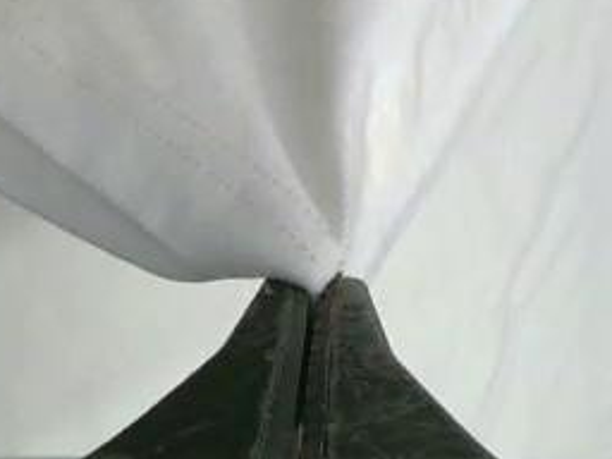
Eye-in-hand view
Depth estimate for point (429, 8), please. Report lengths in centimetres. Round it. ~21 cm
Give me the range from the camera to point (115, 355). Report lengths in centimetres. Round it. ~27 cm
Which is further off, point (553, 168) or point (433, 15)? point (553, 168)
Tell me if point (142, 223) is farther away than point (407, 37). (yes/no) no
Please tell me the depth of point (178, 13) as seen from the camera. Report lengths in centimetres. Round it. ~21 cm
